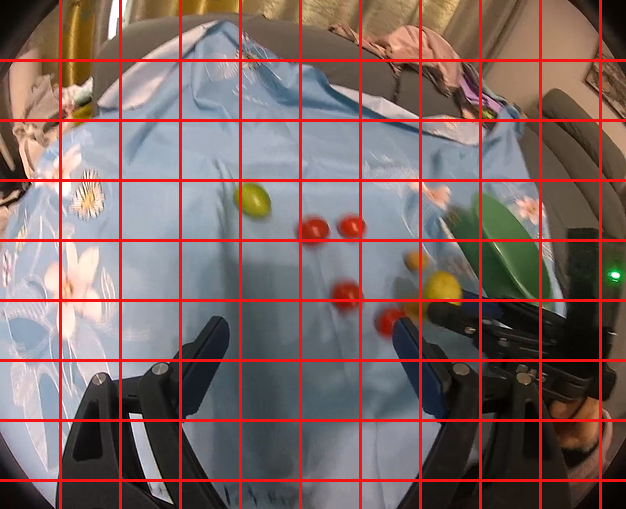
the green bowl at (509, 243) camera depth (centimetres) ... 33.3
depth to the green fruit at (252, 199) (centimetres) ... 22.6
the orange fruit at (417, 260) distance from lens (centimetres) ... 25.6
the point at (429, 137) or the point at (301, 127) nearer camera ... point at (301, 127)
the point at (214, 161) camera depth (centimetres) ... 22.6
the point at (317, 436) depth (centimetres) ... 12.1
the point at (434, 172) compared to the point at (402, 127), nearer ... point at (434, 172)
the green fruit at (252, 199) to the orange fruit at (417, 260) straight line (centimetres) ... 19.0
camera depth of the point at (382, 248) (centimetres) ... 27.4
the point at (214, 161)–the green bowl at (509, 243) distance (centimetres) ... 48.4
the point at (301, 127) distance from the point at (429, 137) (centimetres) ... 41.2
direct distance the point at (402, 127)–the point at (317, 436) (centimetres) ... 67.8
